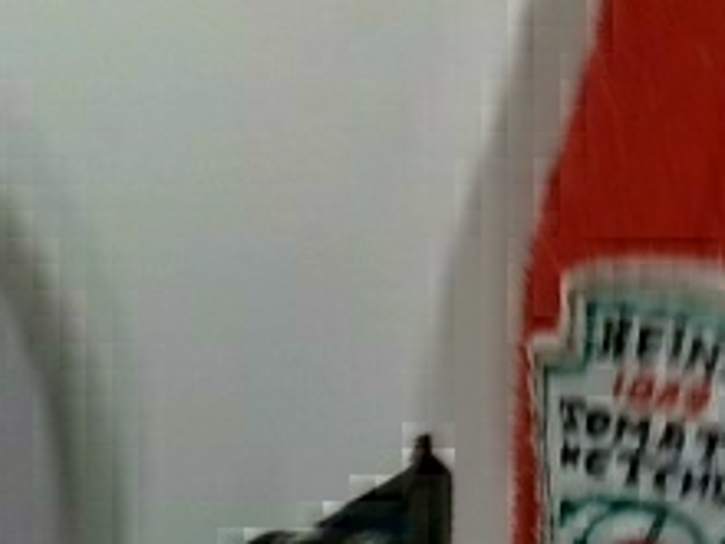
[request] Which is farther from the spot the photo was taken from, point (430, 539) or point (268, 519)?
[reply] Point (268, 519)
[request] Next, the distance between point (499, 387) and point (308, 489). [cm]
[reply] 4.1 cm
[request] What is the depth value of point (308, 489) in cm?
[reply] 19.3 cm
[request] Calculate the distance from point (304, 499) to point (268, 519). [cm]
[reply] 0.8 cm
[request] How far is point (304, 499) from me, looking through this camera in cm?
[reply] 19.3 cm
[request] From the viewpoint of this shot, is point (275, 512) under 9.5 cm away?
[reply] No
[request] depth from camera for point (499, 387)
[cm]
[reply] 18.7 cm
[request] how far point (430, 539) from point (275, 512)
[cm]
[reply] 7.4 cm
